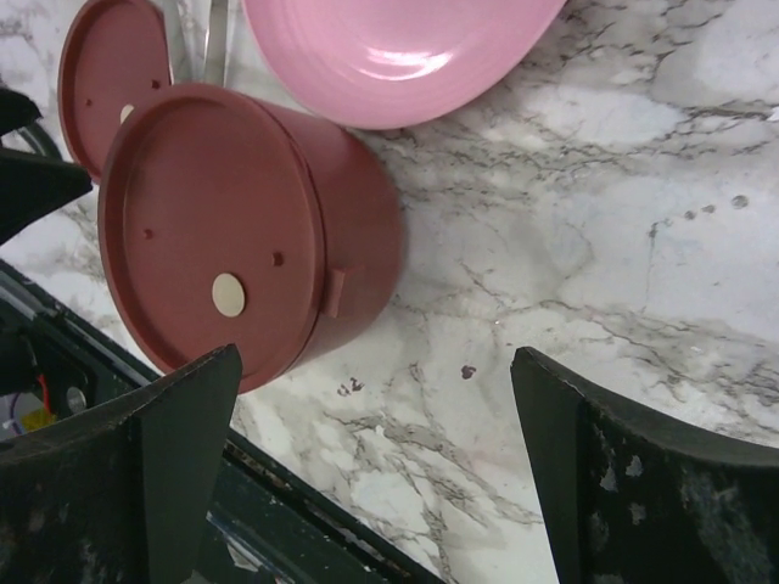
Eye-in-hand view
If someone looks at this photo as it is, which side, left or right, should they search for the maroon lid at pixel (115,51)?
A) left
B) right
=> A
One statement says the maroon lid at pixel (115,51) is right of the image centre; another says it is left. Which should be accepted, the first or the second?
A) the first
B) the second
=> B
